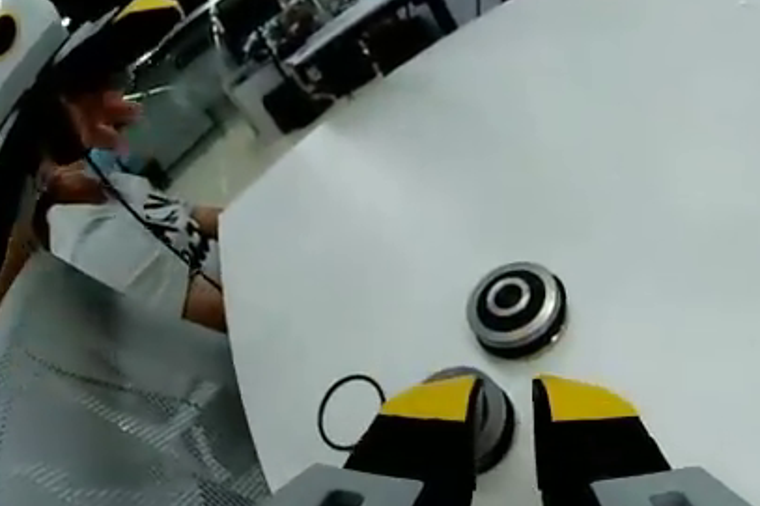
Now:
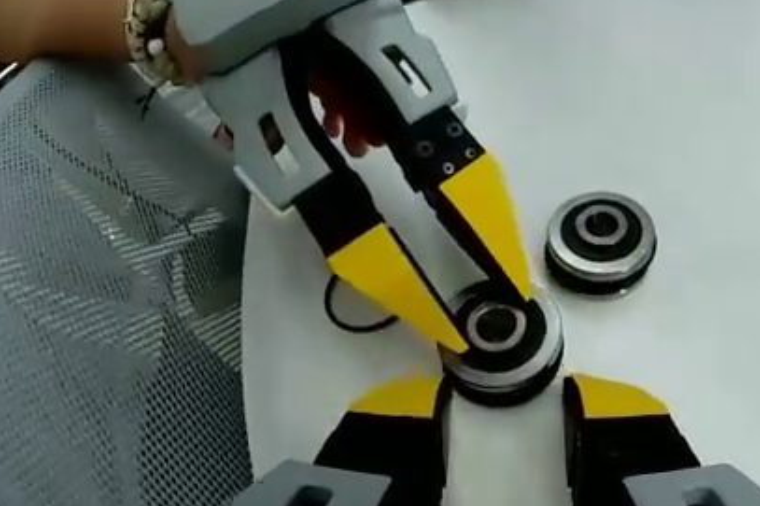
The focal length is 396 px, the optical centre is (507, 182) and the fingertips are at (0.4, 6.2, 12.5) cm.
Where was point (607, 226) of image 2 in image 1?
[514, 296]
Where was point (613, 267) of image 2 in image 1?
[530, 329]
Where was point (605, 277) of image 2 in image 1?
[526, 339]
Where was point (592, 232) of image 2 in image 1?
[503, 306]
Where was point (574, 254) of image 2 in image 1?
[495, 331]
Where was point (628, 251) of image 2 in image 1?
[538, 309]
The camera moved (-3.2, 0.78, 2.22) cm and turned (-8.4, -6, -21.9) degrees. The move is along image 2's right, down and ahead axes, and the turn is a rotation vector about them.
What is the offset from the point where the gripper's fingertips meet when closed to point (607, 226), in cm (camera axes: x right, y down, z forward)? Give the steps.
Match in image 1: (514, 296)
Lens distortion: small
Without the rotation = (514, 296) rotated by (8.4, 6, 21.9) degrees = (523, 239)
Shift in x = 523 - 607 = -84 px
Pixels from centre = 523 - 507 = 16 px
Depth = (focal length × move right - pixels from centre × move ahead) / shift = (396 × (-3.2) - 16 × 2.22) / (-84) = (-1267.2 - 35.52) / (-84) = -1302.72 / (-84) = 15.5 cm
Right of the camera ≈ 4.1 cm
Down from the camera ≈ 1.8 cm
From the fingertips = (right, down, depth) - fingertips = (4.1, 1.8, 15.5) - (0.4, 6.2, 12.5) = (3.7, -4.4, 3.0) cm
If I closed now, would that point be between the fingertips? no
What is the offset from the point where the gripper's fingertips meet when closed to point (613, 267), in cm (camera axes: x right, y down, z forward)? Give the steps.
Match in image 1: (530, 329)
Lens distortion: too large to triangulate
Estimated depth ≈ 13.4 cm
Right of the camera ≈ 3.7 cm
Down from the camera ≈ 3.0 cm
From the fingertips = (right, down, depth) - fingertips = (3.7, 3.0, 13.4) - (0.4, 6.2, 12.5) = (3.3, -3.2, 0.9) cm
If I closed now, would that point be between the fingertips? no
